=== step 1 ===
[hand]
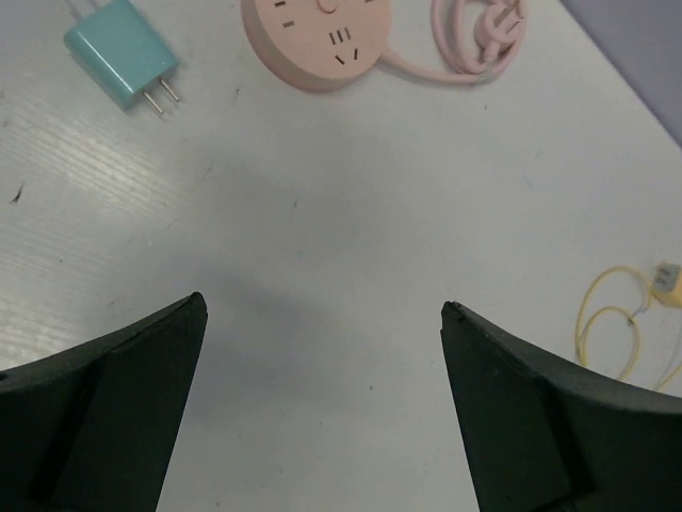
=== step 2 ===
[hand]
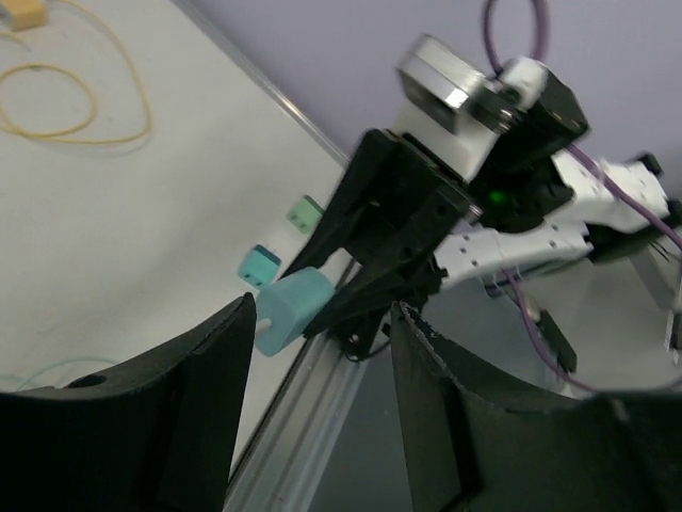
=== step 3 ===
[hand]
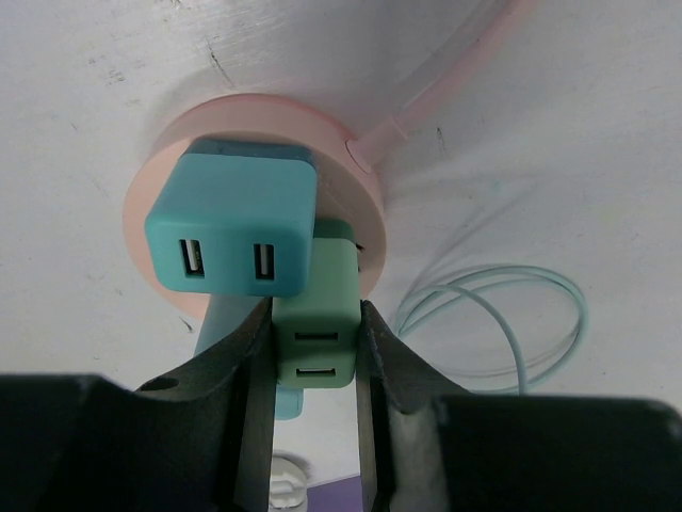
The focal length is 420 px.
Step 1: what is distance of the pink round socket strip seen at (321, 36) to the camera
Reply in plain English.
276 millimeters or so.
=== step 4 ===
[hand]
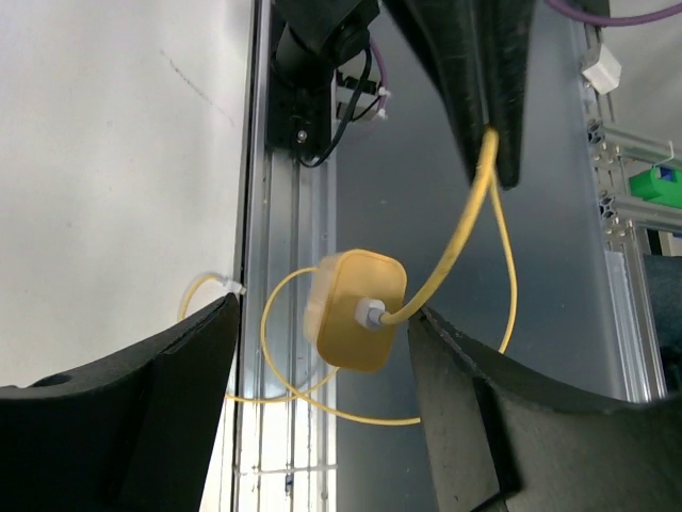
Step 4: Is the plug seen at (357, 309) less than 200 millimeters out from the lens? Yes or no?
Yes
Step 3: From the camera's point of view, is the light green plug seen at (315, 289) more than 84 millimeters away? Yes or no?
Yes
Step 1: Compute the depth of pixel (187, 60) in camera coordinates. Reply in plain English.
Looks like 267 millimeters.
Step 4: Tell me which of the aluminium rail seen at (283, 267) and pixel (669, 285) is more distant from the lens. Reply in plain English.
Pixel (669, 285) sits farther back.
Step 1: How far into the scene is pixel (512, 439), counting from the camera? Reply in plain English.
About 88 millimeters.
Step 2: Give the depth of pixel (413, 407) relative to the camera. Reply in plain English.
100 millimeters.
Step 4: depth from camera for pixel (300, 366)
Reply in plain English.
Somewhere near 391 millimeters.
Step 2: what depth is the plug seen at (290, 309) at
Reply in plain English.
Its depth is about 224 millimeters.
